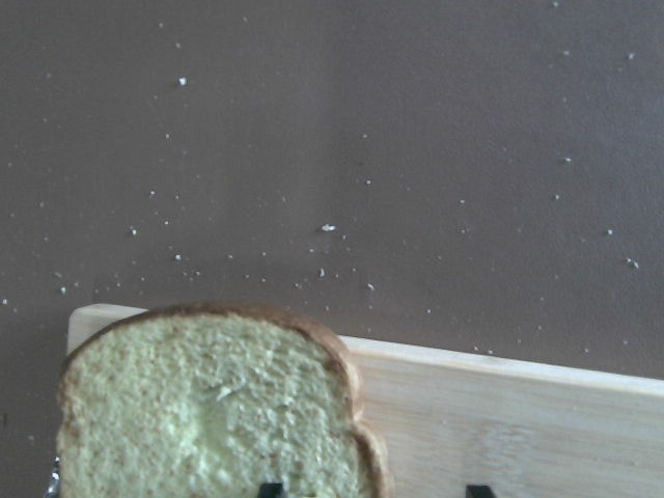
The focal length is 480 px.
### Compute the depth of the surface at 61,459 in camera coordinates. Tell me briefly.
It's roughly 163 mm from the lens.

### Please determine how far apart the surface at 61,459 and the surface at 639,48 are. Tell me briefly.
Around 238 mm, point to point.

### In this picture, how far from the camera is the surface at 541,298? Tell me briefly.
I'd estimate 167 mm.

